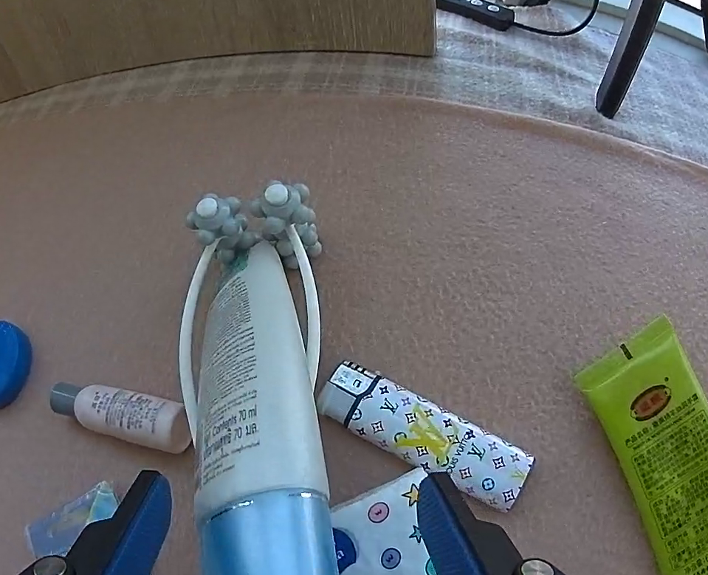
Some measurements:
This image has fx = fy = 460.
**Depth order question: does the point at x=181, y=498 come after the point at x=638, y=157 going away from the camera?**
No

**Depth order question: does the point at x=544, y=573 come after the point at x=482, y=88 going away from the camera?**
No

**Depth order question: does the point at x=612, y=478 come after the point at x=22, y=232 going away from the camera?**
No

**How far does the point at x=179, y=164 lie from the point of view of this shot? Use metres.**
0.25 m

**If I drew a straight line from the point at x=544, y=573 to the point at x=612, y=478, how long would it be? Use metres.**
0.10 m

